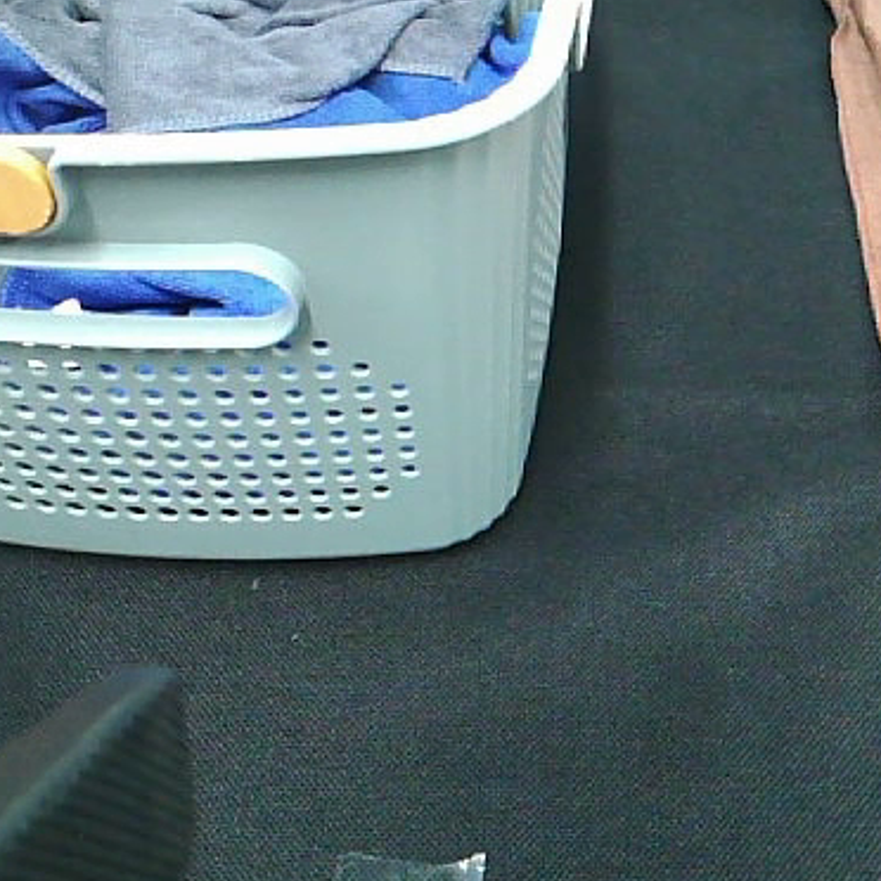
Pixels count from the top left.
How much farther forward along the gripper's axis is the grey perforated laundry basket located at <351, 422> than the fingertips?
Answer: It's 23.8 cm.
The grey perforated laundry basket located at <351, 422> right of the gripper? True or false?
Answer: False
